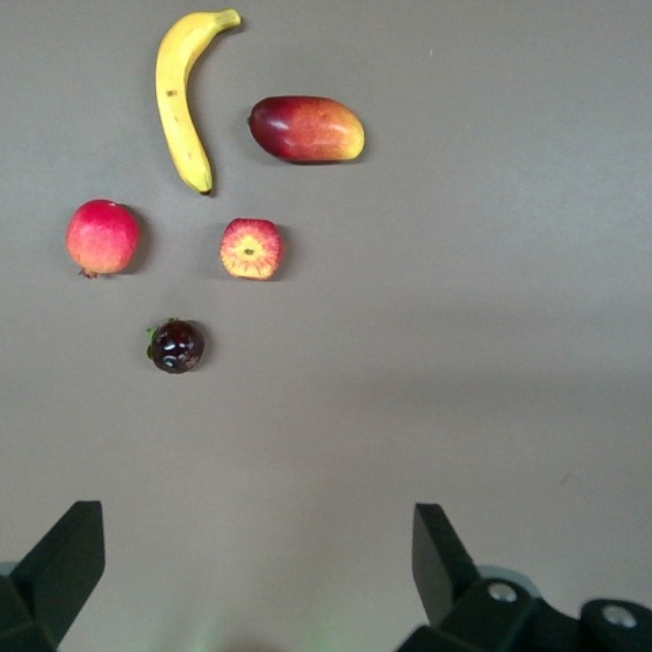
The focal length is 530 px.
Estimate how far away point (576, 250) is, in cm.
60.2
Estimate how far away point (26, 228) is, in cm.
61.0
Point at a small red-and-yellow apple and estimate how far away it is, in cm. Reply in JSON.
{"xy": [251, 245], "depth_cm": 54.6}
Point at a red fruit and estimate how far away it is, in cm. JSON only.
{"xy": [103, 230], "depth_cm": 54.4}
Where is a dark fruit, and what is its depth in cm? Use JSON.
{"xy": [175, 347], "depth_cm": 58.1}
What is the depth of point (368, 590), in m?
0.684
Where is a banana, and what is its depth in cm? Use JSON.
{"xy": [188, 37], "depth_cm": 54.1}
